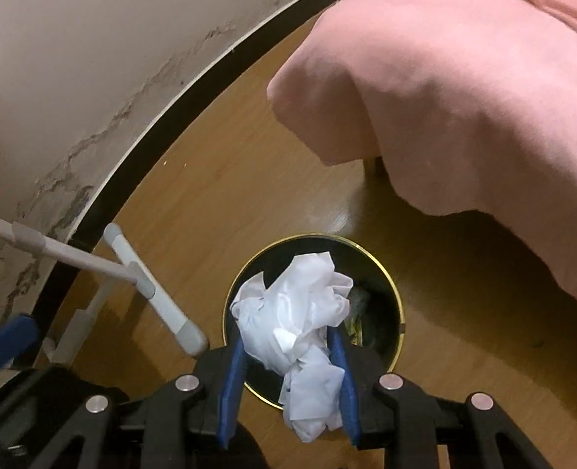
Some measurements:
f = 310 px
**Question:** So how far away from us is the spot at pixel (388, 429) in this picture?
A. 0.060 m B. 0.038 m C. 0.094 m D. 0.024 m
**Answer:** A.

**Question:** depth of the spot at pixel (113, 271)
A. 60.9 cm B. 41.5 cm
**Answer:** A.

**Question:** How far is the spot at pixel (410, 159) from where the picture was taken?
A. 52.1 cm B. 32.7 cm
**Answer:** B.

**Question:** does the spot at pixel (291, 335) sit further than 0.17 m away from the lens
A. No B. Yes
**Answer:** A.

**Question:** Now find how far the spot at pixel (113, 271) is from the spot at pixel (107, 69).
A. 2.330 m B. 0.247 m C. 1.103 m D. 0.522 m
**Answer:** D.

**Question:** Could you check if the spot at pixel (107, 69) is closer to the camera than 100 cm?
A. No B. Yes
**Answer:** B.

